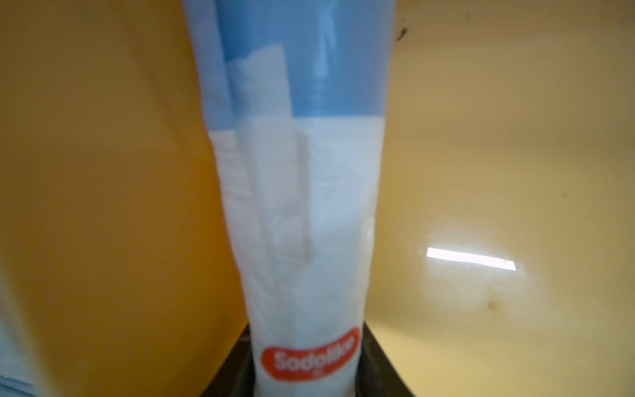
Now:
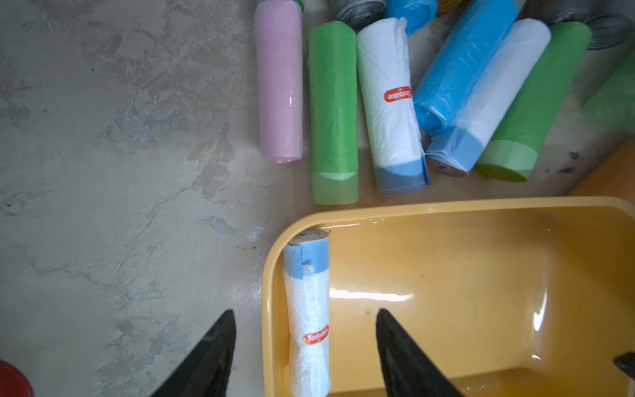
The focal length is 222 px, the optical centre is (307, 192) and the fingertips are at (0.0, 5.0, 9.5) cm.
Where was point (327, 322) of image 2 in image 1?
[357, 313]
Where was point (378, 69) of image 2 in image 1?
out of view
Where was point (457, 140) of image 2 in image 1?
out of view
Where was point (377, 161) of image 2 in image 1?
out of view
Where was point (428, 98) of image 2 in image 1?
out of view
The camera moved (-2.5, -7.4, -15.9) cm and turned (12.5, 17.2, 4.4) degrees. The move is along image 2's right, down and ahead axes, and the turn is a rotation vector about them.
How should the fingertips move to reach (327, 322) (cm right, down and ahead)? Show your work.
In image 1: (357, 313)
Lens distortion: small, but non-square pixels can throw off triangulation
Depth by eye ≈ 21.4 cm
Right of the camera ≈ 2.0 cm
Down from the camera ≈ 11.7 cm
Offset = (right, down, depth) − fingertips = (2.0, 11.7, 21.4) − (0.0, 5.0, 9.5) = (2.0, 6.7, 11.9) cm
Between the fingers? no
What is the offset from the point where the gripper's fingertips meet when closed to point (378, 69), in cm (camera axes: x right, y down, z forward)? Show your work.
In image 1: out of view, so can't triangulate
Depth by eye ≈ 20.1 cm
Right of the camera ≈ 6.5 cm
Down from the camera ≈ -10.4 cm
Offset = (right, down, depth) − fingertips = (6.5, -10.4, 20.1) − (0.0, 5.0, 9.5) = (6.5, -15.4, 10.6) cm
Between the fingers? no
